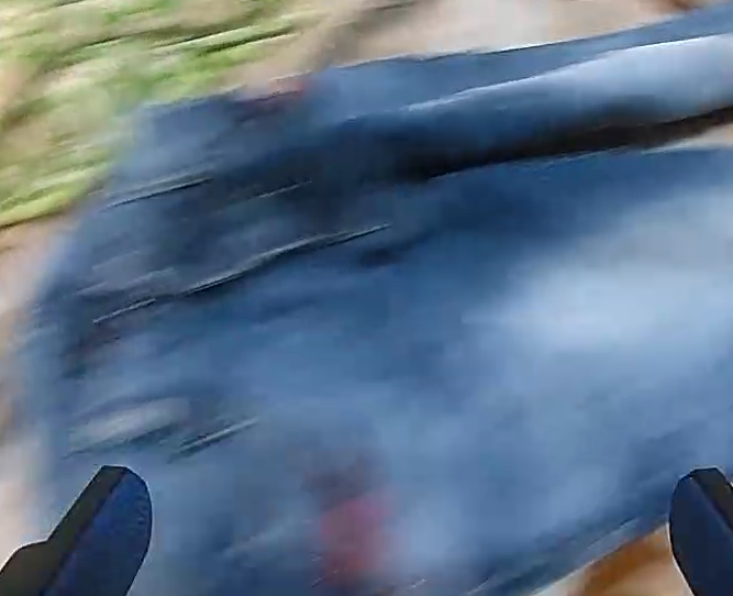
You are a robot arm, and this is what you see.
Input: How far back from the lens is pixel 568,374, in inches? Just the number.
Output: 9.1
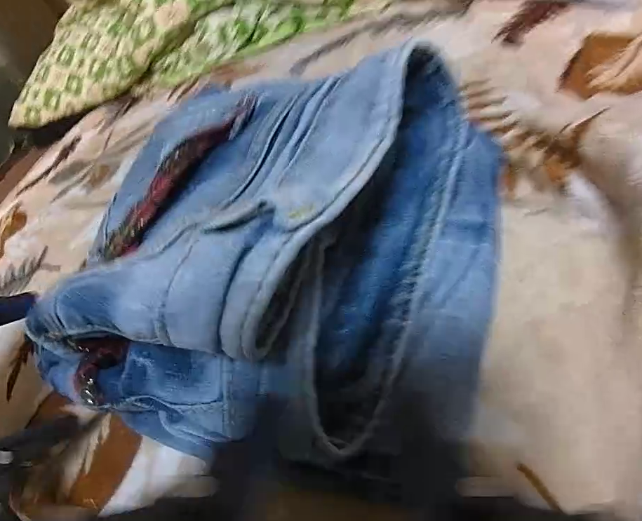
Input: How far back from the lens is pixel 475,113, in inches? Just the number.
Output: 10.4
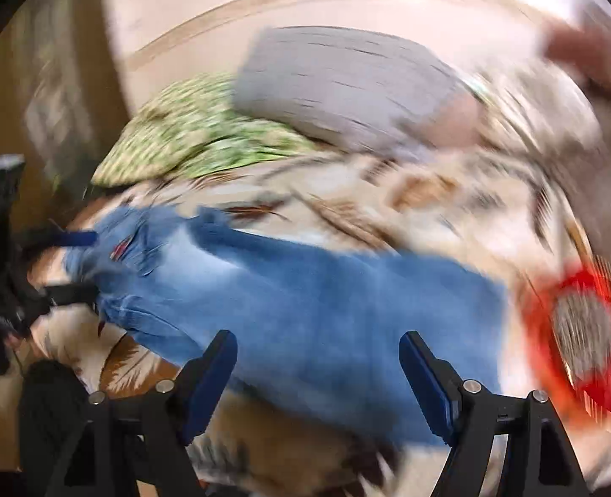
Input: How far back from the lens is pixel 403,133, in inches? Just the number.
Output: 19.2
